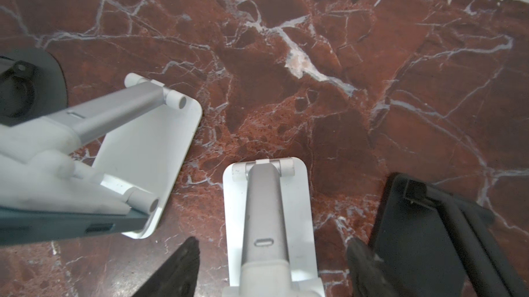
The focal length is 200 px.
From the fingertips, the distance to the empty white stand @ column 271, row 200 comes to 23 millimeters.
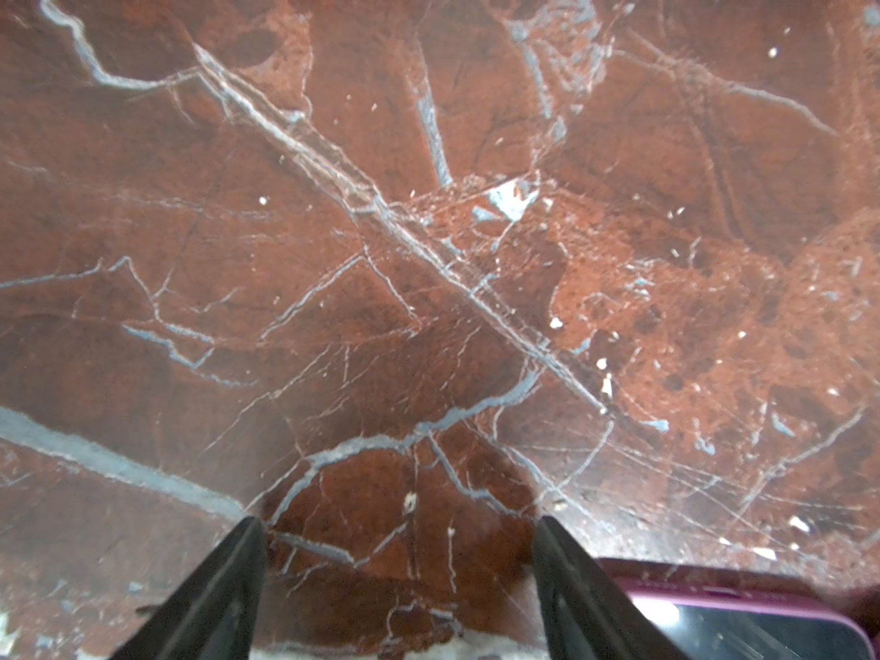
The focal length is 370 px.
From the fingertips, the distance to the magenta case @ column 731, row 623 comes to 84 millimeters.
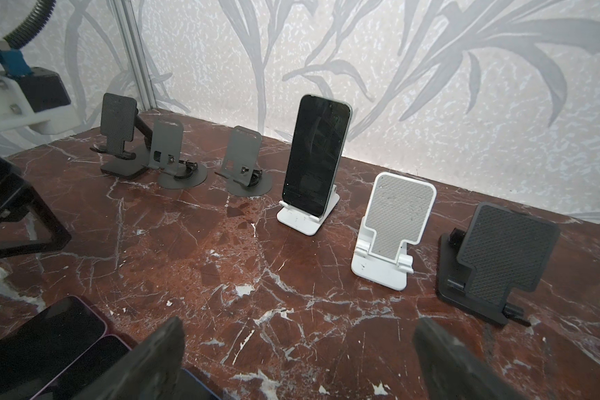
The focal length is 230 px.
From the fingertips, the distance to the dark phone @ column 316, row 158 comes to 239 millimeters.
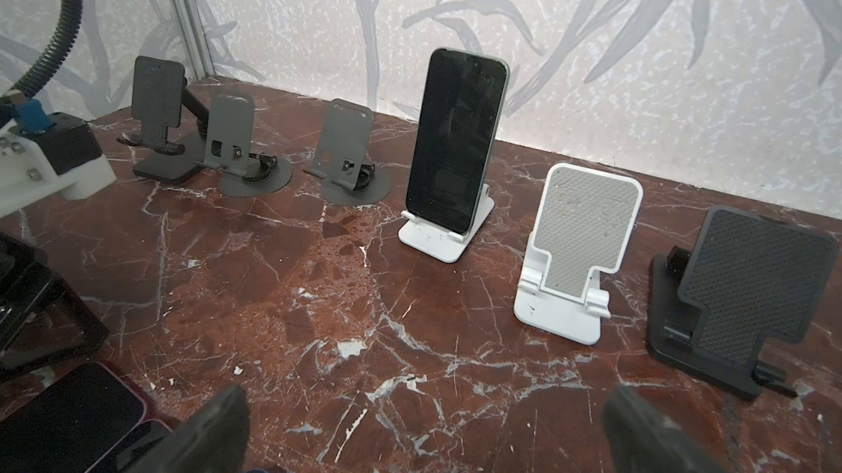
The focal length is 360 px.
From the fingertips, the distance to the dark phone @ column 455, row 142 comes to 241 millimeters.
